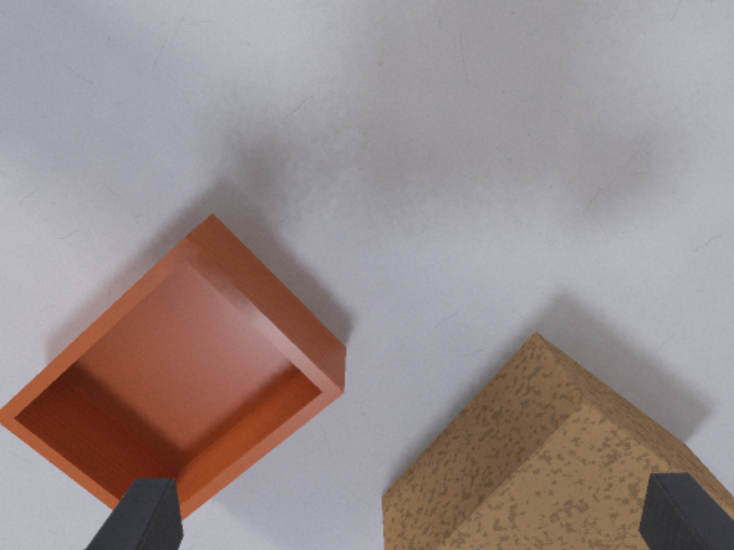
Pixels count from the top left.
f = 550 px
Give me the range from the camera to the tray at (183, 376).
A) 3.4 cm
B) 12.3 cm
C) 23.3 cm
D) 6.5 cm
C
Please report the distance between the lens and the surface at (569, 303).
A) 22.8 cm
B) 37.8 cm
C) 62.6 cm
A
distance from camera to the box at (540, 469)?
A) 18.8 cm
B) 10.0 cm
A
If I'm looking through this camera, how far away is the surface at (733, 298)?
A) 41.6 cm
B) 22.9 cm
B
If I drew a straight line from the tray at (183, 376) to the box at (540, 469), how long would it be?
A) 14.6 cm
B) 7.2 cm
A
The surface at (151, 112) — depth?
A) 9.9 cm
B) 20.2 cm
B
How far from the camera would you say the surface at (361, 34) is?
A) 10.2 cm
B) 19.4 cm
C) 5.4 cm
B
